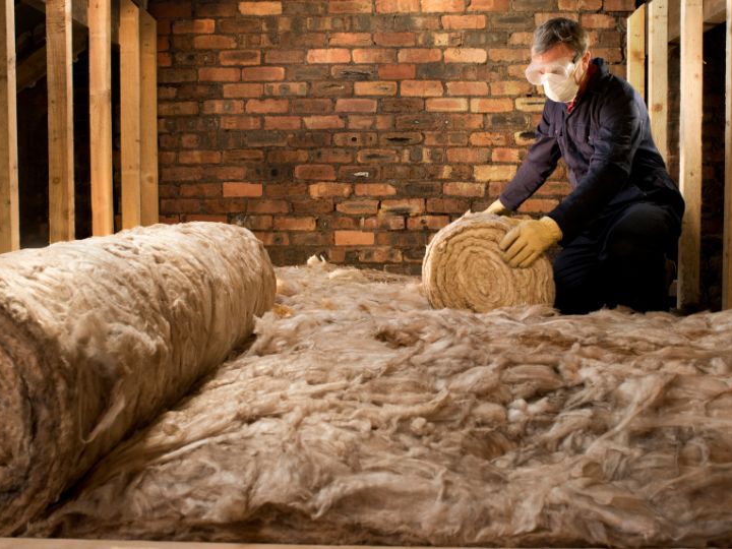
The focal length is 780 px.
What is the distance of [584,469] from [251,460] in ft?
1.74

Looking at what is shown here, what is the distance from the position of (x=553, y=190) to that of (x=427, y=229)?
77 cm

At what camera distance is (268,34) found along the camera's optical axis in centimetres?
461

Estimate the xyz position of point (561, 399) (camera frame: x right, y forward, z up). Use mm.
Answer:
(398, 1568, -253)

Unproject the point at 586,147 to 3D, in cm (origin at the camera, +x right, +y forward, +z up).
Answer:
(85, 296, 49)

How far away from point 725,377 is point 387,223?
3.14 metres

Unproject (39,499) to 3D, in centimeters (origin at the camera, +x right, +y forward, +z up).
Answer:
(-46, 111, -32)

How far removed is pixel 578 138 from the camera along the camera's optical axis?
2.97m

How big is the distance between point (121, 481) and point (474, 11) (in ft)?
12.8

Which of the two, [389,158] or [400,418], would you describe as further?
[389,158]

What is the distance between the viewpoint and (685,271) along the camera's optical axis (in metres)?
3.35

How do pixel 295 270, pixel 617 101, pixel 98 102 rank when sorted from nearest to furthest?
pixel 617 101
pixel 98 102
pixel 295 270

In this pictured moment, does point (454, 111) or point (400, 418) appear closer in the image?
point (400, 418)

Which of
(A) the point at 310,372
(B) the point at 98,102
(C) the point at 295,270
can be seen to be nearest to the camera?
(A) the point at 310,372

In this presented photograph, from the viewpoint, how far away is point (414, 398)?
1530 mm

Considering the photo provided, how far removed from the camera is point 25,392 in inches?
43.0

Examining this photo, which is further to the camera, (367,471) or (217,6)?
(217,6)

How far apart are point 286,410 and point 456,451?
33 centimetres

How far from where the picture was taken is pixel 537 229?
2.55 m

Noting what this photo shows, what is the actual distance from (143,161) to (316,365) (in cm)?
325

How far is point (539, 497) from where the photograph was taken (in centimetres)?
113

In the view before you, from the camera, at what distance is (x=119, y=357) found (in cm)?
124

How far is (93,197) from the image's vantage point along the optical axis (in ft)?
11.5
